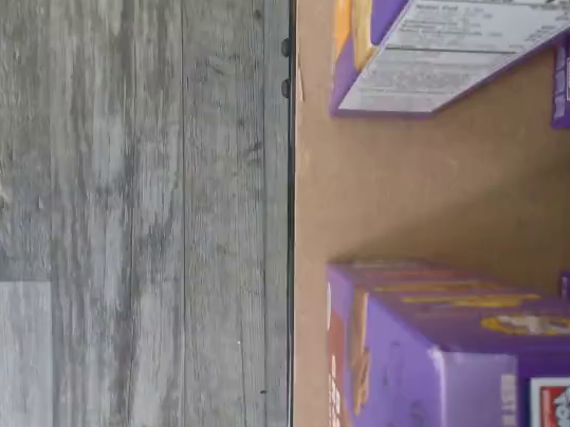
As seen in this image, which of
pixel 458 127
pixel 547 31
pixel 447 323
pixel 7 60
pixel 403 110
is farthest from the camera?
pixel 7 60

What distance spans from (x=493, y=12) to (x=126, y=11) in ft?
0.91

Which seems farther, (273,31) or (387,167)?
(273,31)

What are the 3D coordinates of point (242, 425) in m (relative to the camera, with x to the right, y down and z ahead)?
(-0.025, 0.126, 0.376)

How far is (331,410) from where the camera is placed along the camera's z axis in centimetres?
26.4

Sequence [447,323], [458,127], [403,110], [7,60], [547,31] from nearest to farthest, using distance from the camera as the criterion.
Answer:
[447,323], [547,31], [403,110], [458,127], [7,60]

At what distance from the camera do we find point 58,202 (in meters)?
0.37

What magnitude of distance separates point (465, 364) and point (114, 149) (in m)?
0.30

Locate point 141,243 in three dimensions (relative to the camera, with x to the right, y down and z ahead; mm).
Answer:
(-84, 18, 374)

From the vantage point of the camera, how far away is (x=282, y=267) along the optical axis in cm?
37.7

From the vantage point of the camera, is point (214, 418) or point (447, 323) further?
point (214, 418)

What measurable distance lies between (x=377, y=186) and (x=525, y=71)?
8.8 centimetres

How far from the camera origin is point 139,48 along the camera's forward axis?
37.3cm

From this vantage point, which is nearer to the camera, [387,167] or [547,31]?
[547,31]

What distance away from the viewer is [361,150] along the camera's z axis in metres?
0.31

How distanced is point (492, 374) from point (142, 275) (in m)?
0.29

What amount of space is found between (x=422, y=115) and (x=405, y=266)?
0.08 meters

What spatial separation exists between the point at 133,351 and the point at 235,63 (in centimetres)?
17.8

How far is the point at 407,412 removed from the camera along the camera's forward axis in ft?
0.42

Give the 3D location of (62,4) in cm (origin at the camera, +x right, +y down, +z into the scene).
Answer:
(-12.7, -11.9, 37.1)

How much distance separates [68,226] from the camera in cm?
37.2

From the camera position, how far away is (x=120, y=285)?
14.70 inches

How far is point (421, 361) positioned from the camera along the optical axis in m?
0.12
